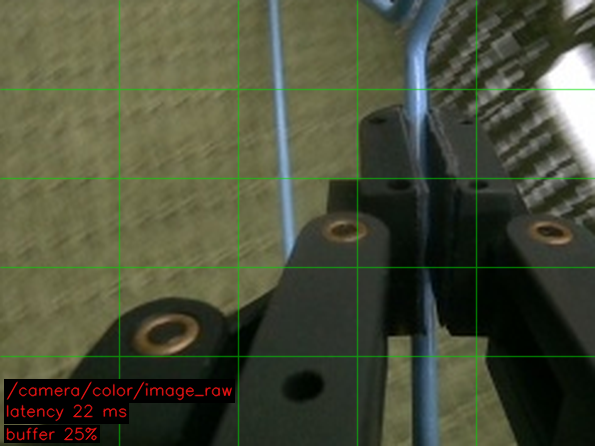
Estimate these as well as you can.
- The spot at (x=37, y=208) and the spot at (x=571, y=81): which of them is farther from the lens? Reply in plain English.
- Checking the spot at (x=37, y=208) against the spot at (x=571, y=81), the farther from the camera turns out to be the spot at (x=571, y=81).
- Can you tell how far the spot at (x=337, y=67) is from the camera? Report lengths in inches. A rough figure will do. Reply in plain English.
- The camera's distance to the spot at (x=337, y=67) comes out to 11 inches.
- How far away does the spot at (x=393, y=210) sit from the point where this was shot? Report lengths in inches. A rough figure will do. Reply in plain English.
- The range from the camera to the spot at (x=393, y=210) is 3 inches.
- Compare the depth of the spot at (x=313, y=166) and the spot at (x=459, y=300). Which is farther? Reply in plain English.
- Depth comparison of the spot at (x=313, y=166) and the spot at (x=459, y=300): the farther is the spot at (x=313, y=166).
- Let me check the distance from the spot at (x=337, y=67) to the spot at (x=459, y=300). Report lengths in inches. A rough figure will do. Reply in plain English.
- A straight line from the spot at (x=337, y=67) to the spot at (x=459, y=300) would be 9 inches long.
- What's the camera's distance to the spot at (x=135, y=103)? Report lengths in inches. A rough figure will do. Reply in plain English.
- Along the camera's viewing axis, the spot at (x=135, y=103) is 9 inches out.
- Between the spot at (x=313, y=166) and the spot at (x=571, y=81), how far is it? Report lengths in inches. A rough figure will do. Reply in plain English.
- The Euclidean distance from the spot at (x=571, y=81) to the spot at (x=313, y=166) measures 8 inches.
